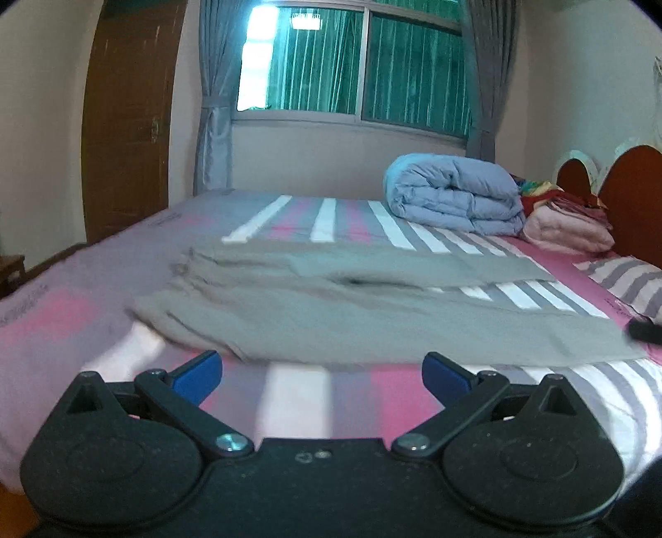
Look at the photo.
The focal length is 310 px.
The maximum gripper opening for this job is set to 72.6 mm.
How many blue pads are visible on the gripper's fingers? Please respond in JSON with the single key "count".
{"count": 2}

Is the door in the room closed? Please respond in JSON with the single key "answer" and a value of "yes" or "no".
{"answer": "yes"}

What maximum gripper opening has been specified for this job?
72.6 mm

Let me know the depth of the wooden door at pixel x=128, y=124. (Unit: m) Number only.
1.58

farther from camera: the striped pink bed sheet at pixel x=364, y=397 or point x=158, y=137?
point x=158, y=137

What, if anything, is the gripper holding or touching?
The gripper does not appear to be holding anything.

